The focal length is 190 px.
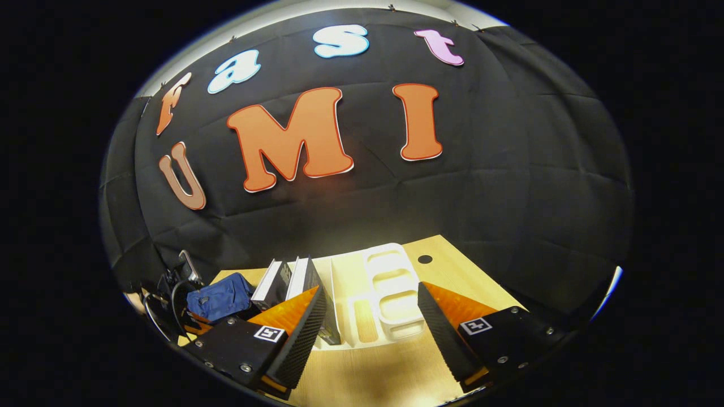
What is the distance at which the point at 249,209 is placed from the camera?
532 mm

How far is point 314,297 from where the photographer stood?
125mm

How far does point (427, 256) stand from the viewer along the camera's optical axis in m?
0.59

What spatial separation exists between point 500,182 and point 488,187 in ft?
0.19

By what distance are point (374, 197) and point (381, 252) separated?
0.781 feet

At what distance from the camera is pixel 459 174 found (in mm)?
597

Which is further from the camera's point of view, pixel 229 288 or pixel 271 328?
pixel 229 288

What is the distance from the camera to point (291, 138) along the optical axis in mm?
445

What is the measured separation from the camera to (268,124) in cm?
40.8

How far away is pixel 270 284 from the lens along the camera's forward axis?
0.822 feet

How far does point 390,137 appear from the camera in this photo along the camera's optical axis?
493mm

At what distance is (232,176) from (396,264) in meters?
0.55

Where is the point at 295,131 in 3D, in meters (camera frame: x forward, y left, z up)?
(0.437, 0.187, 0.241)

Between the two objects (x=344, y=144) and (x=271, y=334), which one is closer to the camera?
(x=271, y=334)

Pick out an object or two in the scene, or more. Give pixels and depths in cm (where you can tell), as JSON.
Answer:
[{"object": "schoolbag", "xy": [220, 296]}, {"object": "table", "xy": [367, 373]}, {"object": "bookshelf", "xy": [390, 288], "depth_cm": 31.7}]

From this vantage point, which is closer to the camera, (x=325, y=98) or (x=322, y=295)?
(x=322, y=295)

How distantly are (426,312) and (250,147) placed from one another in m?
0.57

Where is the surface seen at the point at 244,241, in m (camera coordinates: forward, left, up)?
(0.602, 0.471, -0.149)
